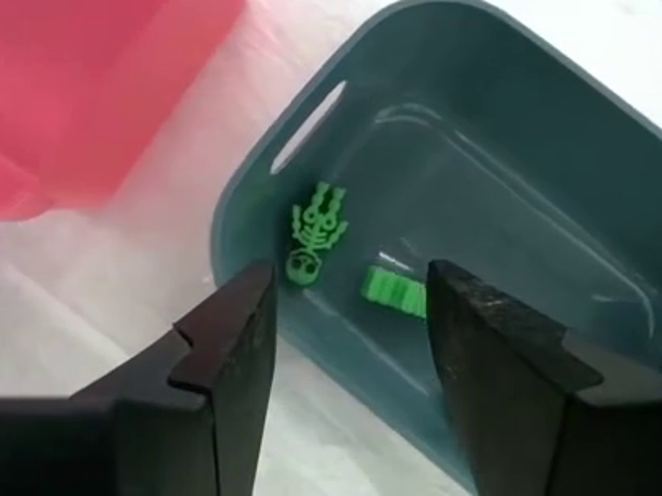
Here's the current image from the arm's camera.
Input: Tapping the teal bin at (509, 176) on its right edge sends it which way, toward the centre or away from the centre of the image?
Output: toward the centre
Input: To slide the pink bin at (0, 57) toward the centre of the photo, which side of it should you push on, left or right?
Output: left
